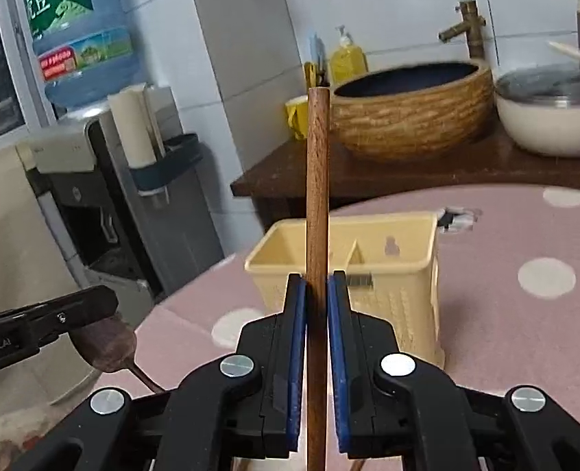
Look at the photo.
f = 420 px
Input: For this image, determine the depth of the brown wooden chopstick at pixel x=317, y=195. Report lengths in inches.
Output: Approximately 5.2 inches
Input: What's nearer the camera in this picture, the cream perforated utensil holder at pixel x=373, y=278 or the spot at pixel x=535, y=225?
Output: The cream perforated utensil holder at pixel x=373, y=278
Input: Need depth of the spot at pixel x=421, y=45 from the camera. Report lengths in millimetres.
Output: Approximately 1020 millimetres
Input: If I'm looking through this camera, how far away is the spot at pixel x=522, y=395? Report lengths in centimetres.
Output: Approximately 6.9 centimetres
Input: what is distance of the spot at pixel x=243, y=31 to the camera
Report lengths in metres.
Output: Approximately 0.984 metres
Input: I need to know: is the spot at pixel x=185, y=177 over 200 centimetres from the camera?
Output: No
